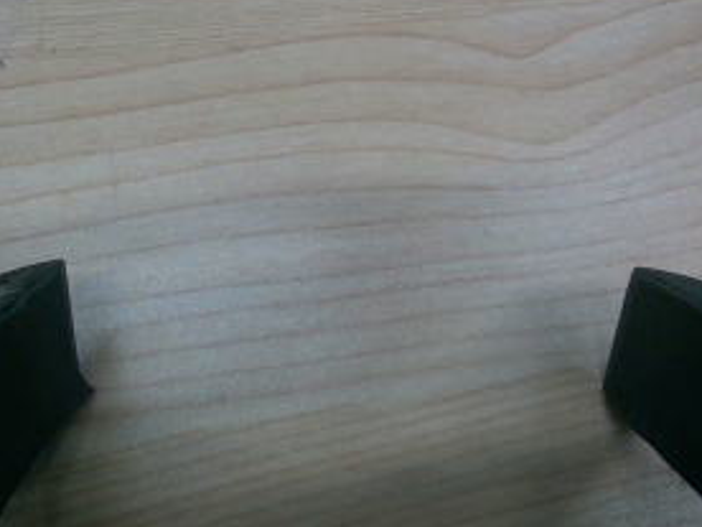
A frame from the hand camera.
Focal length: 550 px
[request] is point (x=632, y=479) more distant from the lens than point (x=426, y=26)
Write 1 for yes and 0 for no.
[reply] 0
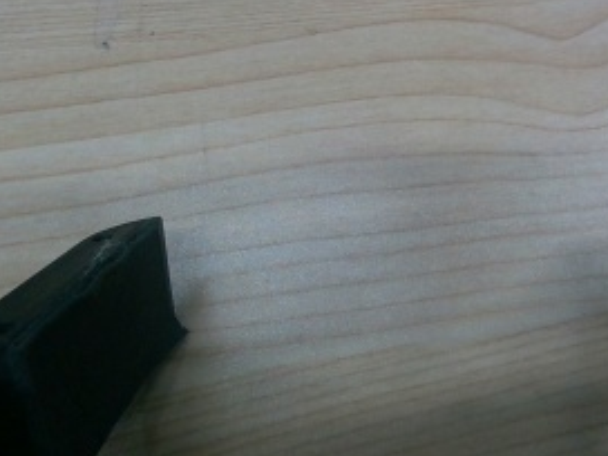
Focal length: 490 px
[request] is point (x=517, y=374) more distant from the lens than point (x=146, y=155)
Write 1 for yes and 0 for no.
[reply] 0
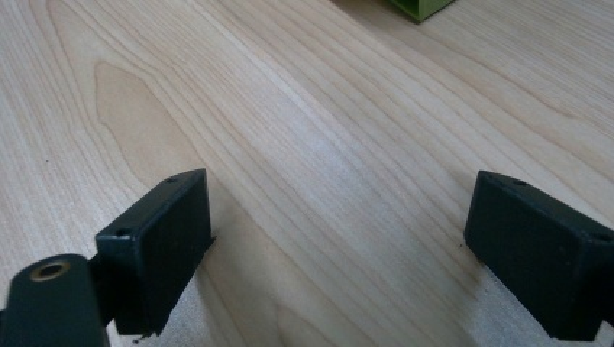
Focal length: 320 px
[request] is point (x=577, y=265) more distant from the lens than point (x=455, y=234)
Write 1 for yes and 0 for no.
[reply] 0
